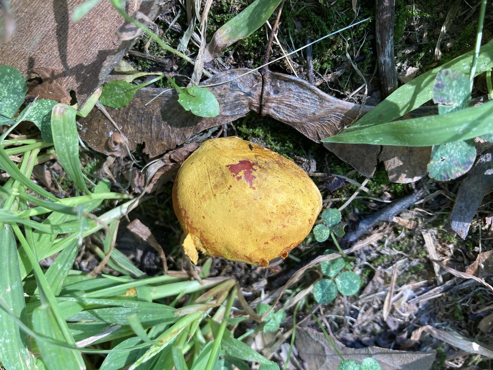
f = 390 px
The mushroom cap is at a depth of 97mm.
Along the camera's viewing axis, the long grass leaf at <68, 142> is 98mm out.
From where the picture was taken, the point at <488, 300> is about 130mm away.
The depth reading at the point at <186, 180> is 103mm.
